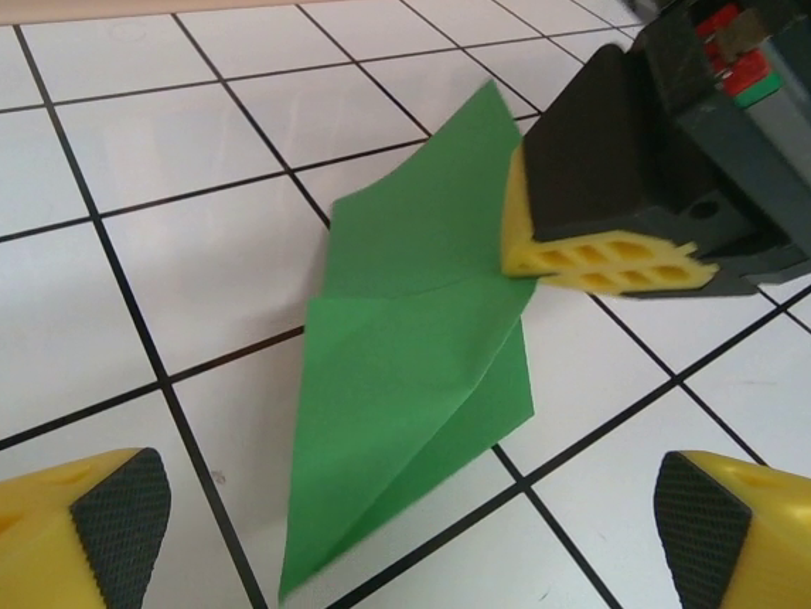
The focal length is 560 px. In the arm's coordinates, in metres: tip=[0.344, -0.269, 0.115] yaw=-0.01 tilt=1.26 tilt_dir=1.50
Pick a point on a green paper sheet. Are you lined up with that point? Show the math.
Green paper sheet: at (416, 374)
Spot straight below the gripper: below the picture
Error right in the picture ≈ 0.010 m
Error up in the picture ≈ 0.053 m
Picture right, in the arm's axes = (cos(yaw), sin(yaw)) = (cos(-0.01), sin(-0.01)) = (1.000, -0.010)
Picture up, in the arm's axes = (-sin(yaw), cos(yaw)) = (0.010, 1.000)
Move = error right × picture right + error up × picture up = 0.010 × (1.000, -0.010) + 0.053 × (0.010, 1.000) = (0.011, 0.053) m
New position = tip + move = (0.344, -0.269) + (0.011, 0.053) = (0.355, -0.216) m
Length of the move = √(0.011² + 0.053²) = 0.054 m
Lined up (within 0.02 m)? 0.054 ≥ 0.02, so no
